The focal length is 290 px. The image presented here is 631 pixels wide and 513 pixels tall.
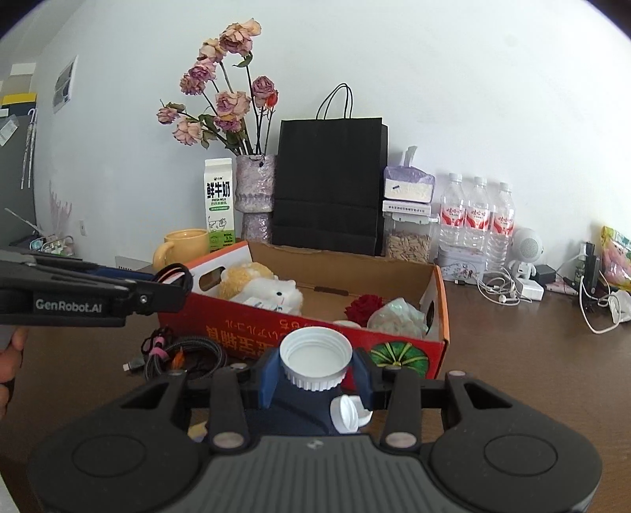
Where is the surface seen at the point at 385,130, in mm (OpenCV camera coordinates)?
(150, -334, 562)

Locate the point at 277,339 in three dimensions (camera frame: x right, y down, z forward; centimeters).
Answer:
(-3.7, 5.1, 27.2)

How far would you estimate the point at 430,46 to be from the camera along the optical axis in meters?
0.512

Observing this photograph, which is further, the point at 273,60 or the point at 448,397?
the point at 273,60

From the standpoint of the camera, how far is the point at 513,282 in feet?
1.664

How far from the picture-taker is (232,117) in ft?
1.839

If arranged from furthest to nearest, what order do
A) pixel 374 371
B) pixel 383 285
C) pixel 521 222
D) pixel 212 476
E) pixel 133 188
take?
pixel 133 188
pixel 521 222
pixel 383 285
pixel 374 371
pixel 212 476

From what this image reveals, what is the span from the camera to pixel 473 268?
0.549 m

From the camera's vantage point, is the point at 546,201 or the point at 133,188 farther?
the point at 133,188

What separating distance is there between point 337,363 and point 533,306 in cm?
52.3

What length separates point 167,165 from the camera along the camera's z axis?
0.911 metres

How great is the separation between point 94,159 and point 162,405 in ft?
5.363

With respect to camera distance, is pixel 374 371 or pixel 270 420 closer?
pixel 374 371

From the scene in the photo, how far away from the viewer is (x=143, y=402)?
7.1 cm

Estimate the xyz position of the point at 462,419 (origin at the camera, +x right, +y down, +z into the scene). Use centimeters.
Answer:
(3.6, 3.3, 6.1)

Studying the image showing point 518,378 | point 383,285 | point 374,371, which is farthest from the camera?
point 383,285

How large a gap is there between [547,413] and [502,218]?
49.0cm

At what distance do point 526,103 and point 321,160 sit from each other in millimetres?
550

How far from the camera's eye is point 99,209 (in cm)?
115.8

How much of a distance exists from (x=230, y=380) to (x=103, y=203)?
151.9 centimetres

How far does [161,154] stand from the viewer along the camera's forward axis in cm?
90.5

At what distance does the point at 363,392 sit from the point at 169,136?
3.621ft

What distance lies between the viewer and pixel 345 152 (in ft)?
1.945
